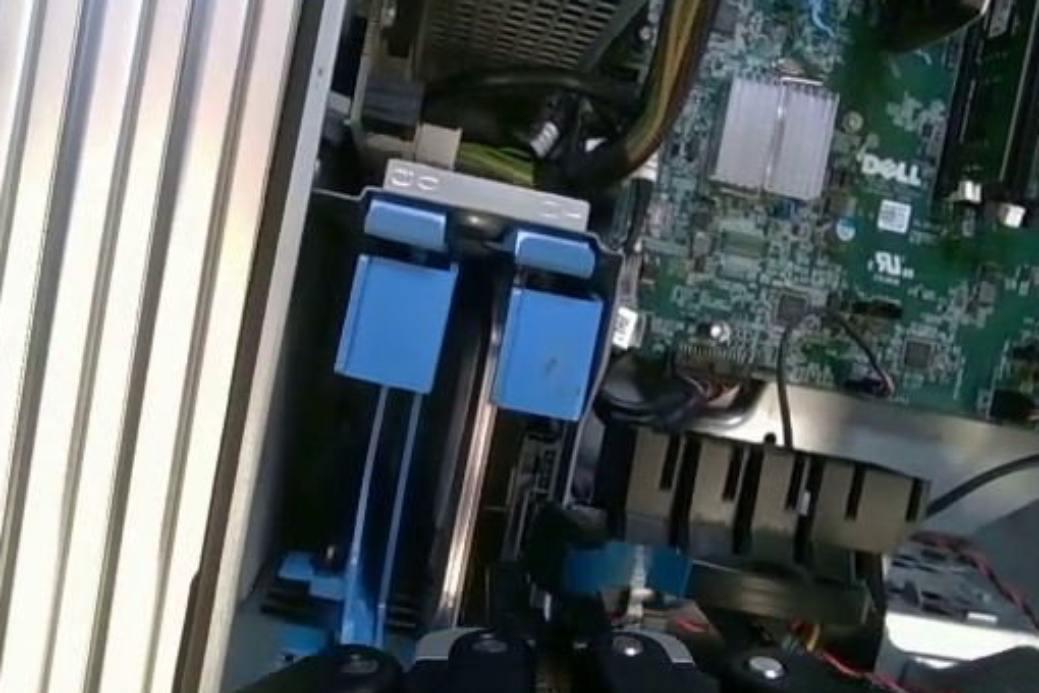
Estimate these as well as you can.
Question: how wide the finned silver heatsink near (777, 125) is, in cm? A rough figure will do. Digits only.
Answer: 4

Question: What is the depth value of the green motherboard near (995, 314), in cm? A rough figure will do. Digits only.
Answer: 33

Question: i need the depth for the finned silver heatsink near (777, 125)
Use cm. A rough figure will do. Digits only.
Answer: 31

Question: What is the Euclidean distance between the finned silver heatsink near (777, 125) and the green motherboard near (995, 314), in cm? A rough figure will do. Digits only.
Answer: 13

